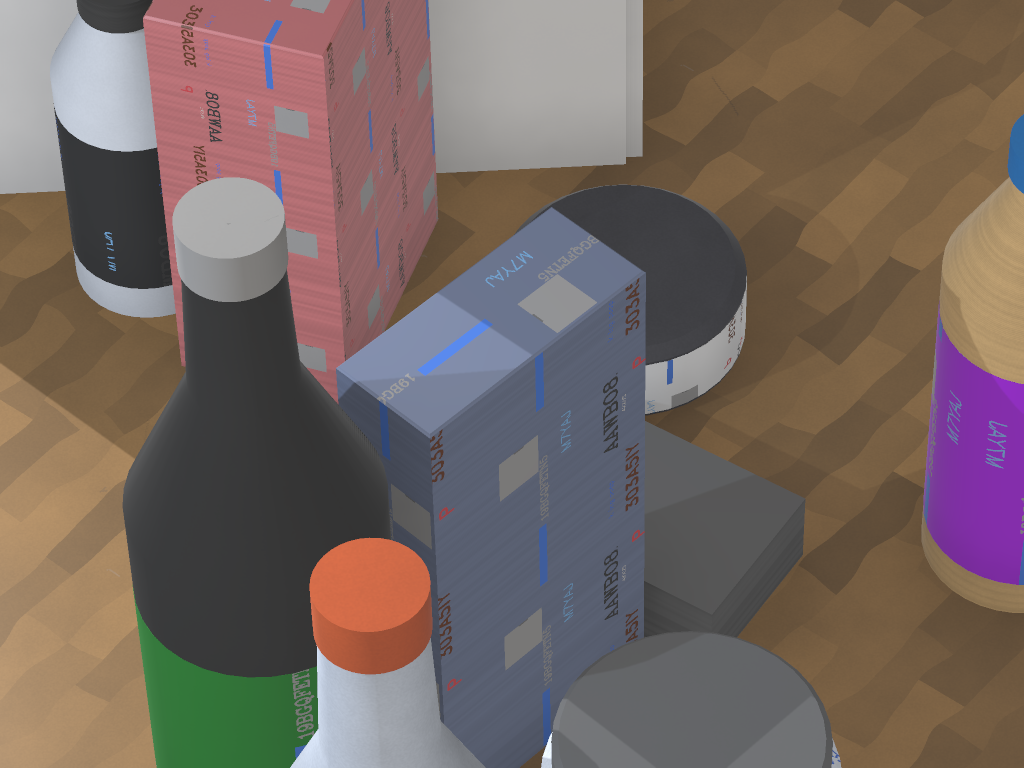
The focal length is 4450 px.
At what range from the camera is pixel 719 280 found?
1.530m

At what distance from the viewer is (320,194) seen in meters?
1.463

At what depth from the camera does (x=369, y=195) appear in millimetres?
1504

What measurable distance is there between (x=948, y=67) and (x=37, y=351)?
355 mm

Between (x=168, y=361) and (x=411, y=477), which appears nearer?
(x=411, y=477)

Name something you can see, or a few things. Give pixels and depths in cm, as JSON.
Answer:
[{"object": "box", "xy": [517, 473], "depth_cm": 133.0}]

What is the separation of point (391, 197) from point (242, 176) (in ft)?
0.256

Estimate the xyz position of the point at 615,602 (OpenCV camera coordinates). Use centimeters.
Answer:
(3.3, 7.0, 142.4)

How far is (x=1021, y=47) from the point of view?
1653 millimetres

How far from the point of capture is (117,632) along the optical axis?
4.848ft

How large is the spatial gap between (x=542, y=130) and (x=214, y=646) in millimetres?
385

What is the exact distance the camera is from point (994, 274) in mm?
1376

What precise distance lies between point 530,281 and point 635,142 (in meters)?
0.303

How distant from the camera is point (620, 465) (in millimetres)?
1376

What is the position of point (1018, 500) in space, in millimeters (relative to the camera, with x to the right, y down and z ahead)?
(163, 37, 1433)

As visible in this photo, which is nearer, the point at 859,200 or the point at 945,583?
the point at 945,583

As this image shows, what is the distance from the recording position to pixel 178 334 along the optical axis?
60.72 inches

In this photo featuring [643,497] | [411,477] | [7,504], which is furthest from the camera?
[7,504]
